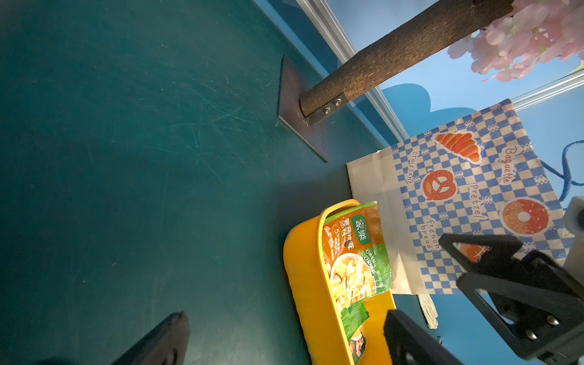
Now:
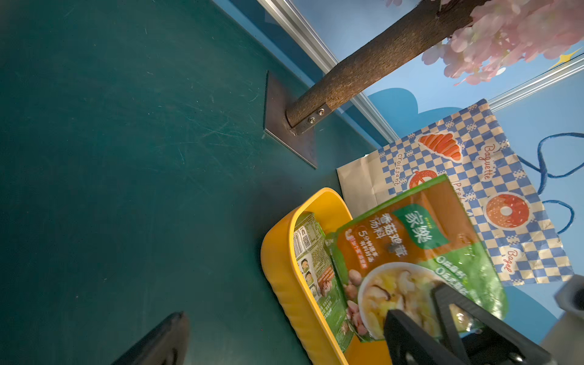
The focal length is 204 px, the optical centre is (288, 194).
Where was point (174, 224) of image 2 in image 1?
[185, 209]
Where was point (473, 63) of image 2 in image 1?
[505, 58]
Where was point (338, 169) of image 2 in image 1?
[349, 164]
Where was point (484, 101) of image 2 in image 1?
[509, 101]
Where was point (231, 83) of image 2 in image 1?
[246, 65]
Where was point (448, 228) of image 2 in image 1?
moved
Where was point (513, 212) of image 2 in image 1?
[531, 218]
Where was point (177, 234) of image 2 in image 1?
[189, 220]
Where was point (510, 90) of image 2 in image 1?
[526, 94]
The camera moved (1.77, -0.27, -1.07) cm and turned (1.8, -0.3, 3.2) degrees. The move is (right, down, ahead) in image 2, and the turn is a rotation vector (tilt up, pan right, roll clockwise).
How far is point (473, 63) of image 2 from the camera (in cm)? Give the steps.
In image 1: (505, 58)
Lens distortion: small, but non-square pixels can throw off triangulation
Depth: about 24.4 cm
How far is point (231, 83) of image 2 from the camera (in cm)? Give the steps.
In image 1: (246, 65)
Lens distortion: small, but non-square pixels can throw off triangulation
Depth: about 29.0 cm
